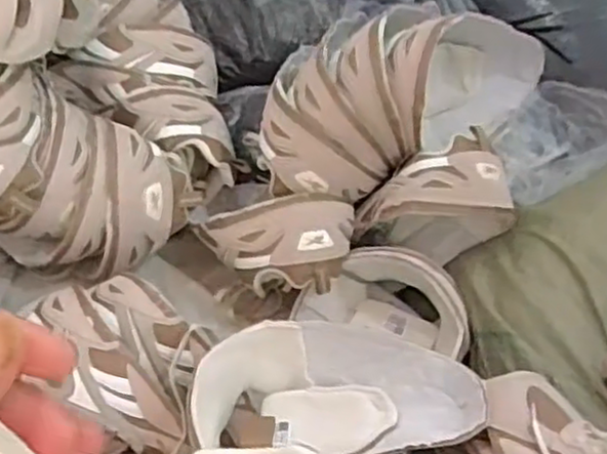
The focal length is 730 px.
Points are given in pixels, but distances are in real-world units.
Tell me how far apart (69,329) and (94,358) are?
0.122 feet

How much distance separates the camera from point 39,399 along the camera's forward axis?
212 mm

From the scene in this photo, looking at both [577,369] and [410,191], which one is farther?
[410,191]

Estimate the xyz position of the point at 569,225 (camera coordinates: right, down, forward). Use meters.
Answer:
(0.279, 0.000, 0.790)

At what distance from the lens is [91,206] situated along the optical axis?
2.421ft

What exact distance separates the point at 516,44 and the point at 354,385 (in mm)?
476

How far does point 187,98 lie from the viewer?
814 millimetres

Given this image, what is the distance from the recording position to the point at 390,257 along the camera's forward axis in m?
0.759

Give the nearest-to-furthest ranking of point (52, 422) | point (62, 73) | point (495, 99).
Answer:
1. point (52, 422)
2. point (62, 73)
3. point (495, 99)

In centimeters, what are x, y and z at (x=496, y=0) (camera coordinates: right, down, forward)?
(26.6, -31.3, 105.3)

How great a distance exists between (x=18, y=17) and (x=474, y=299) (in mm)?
520

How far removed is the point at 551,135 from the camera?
0.910m

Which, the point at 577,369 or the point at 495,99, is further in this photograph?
the point at 495,99

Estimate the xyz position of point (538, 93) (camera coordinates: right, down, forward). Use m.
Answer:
(0.295, -0.167, 0.953)

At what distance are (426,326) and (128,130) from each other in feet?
1.259

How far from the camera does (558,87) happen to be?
948mm

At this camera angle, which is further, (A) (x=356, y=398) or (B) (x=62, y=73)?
(B) (x=62, y=73)

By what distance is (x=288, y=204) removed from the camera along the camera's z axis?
0.747 meters

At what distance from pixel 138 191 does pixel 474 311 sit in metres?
0.368

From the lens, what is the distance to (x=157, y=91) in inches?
31.82

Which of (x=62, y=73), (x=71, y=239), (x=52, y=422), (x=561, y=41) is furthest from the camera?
(x=561, y=41)

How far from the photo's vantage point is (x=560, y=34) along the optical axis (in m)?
1.028
